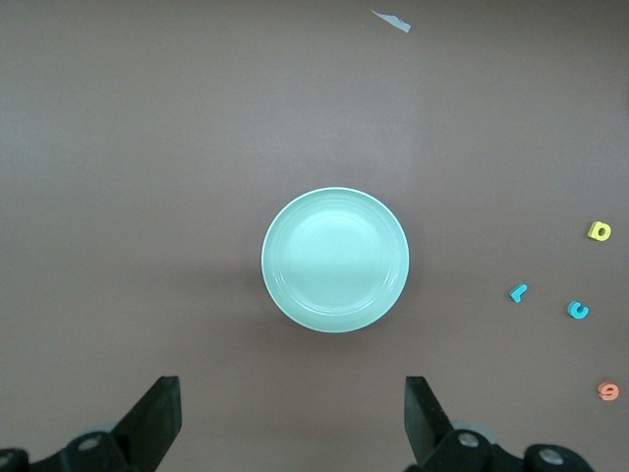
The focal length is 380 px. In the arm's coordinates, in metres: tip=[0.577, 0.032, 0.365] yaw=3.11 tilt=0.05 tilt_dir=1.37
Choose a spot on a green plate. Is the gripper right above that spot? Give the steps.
Green plate: pixel (335, 248)
Spot straight below the gripper: (312, 249)
Error right in the image ~ 0.032 m
Error up in the image ~ 0.000 m
Image right, in the arm's axes = (cos(yaw), sin(yaw)) = (cos(3.11), sin(3.11)) = (-1.000, 0.032)
Image up, in the arm's axes = (-sin(yaw), cos(yaw)) = (-0.032, -1.000)
Move = error right * image right + error up * image up = 0.032 * (-1.000, 0.032) + 0.000 * (-0.032, -1.000) = (-0.032, 0.001) m
Goal = tip + move = (0.577, 0.032) + (-0.032, 0.001) = (0.545, 0.033) m
Length of the move = sqrt((-0.032)**2 + 0.001**2) = 0.032 m
Lined up (within 0.02 m)? 0.032 >= 0.02, so no
